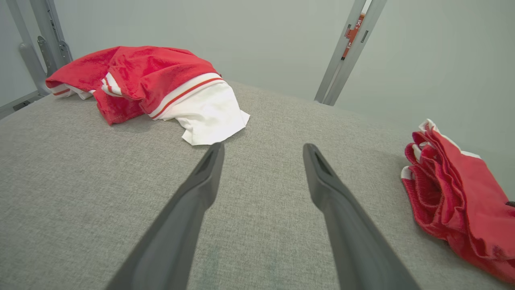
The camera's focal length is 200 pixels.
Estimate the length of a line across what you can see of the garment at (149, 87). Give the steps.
True span ≈ 25.4 cm
Opposite edges: (62, 67), (239, 109)
Span in pixels = √((239 - 62)² + (109 - 67)²) = 182 px
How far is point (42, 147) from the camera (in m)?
0.20
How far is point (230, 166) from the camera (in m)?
0.22
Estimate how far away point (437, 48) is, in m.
0.57
